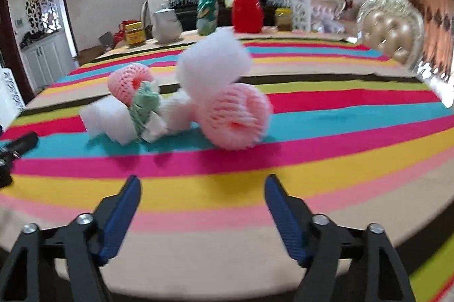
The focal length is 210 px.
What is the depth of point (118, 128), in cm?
25.6
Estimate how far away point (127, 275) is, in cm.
12.9
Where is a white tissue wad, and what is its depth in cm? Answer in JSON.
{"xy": [213, 63], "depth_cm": 18.6}
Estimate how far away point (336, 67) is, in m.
0.444
